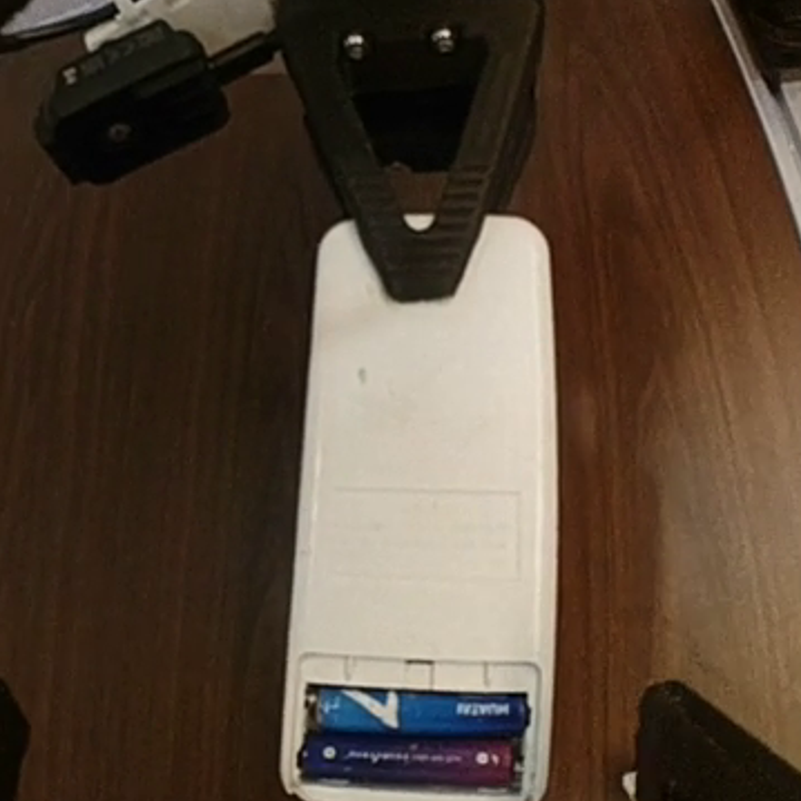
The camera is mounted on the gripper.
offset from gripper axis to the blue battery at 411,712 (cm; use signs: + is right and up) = +1.7, -3.4
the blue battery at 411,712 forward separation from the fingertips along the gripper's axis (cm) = 3.0
